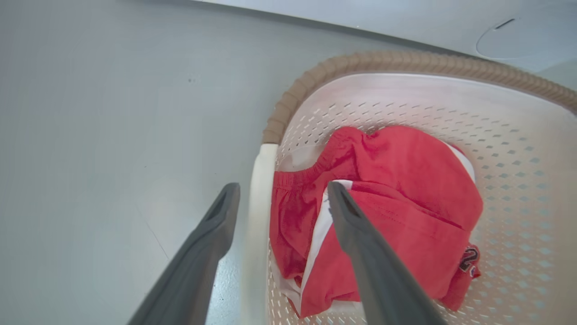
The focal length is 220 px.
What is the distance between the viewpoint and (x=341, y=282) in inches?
6.82

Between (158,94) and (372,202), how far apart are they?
235 mm

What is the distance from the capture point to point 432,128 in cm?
19.4

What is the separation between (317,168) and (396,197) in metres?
0.069

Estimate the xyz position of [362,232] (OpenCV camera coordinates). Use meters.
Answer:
(0.026, 0.026, 0.075)

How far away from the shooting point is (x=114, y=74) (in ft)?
0.742

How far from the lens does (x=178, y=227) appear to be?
0.218 metres

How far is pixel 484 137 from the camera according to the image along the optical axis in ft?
0.640

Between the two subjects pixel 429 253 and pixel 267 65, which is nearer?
pixel 429 253

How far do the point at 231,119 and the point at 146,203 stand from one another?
121 mm

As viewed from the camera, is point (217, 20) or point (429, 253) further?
point (217, 20)

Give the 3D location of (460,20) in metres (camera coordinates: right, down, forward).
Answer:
(0.177, -0.141, 0.216)

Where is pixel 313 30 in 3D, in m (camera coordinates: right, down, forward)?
(0.031, -0.150, 0.259)

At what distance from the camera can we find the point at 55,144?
0.212m

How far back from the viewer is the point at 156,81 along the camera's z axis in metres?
0.232

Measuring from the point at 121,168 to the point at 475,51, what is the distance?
428 mm

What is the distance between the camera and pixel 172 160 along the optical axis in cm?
22.6

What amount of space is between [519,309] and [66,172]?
463 mm

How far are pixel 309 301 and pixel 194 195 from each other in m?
0.146

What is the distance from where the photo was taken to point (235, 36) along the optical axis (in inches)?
9.75
